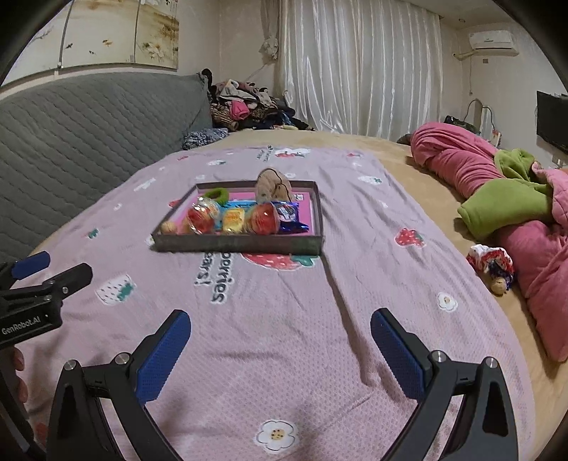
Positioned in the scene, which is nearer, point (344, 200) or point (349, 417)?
point (349, 417)

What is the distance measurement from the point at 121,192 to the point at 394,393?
0.838m

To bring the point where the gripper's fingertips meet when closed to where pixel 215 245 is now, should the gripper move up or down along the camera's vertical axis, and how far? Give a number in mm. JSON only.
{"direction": "up", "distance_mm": 40}

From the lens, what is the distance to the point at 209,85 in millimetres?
1604

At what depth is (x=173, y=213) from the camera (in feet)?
1.386

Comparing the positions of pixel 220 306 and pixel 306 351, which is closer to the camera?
pixel 306 351

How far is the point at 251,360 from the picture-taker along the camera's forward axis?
0.190m

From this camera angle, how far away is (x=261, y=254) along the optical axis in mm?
344

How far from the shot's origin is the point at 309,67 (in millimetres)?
1854

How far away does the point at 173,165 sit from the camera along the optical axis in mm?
755

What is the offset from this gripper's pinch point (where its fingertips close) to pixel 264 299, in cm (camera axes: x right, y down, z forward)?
(-2.3, 2.6, 13.0)

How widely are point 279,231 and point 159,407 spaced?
0.314 metres

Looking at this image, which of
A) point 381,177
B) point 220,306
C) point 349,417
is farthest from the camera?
point 381,177

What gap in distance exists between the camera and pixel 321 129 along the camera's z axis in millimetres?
2212

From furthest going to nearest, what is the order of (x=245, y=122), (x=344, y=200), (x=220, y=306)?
1. (x=245, y=122)
2. (x=344, y=200)
3. (x=220, y=306)

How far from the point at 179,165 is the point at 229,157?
207 mm

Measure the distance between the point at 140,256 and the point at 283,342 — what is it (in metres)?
0.298

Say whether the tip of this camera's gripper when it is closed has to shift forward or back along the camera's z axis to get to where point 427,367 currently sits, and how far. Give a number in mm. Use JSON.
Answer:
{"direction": "back", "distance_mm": 74}

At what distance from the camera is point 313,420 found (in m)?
0.143

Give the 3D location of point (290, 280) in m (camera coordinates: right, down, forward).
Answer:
(0.011, 0.044, 0.289)

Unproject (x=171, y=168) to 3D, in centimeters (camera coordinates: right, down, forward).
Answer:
(-42.4, -30.5, 72.3)

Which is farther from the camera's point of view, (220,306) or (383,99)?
(383,99)

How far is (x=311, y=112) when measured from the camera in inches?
84.77

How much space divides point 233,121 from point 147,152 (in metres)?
0.952

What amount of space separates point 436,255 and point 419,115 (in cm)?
296.0

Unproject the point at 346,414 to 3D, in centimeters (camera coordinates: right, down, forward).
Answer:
(5.7, 14.7, 14.6)

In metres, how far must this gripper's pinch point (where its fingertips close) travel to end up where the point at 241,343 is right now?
0.107
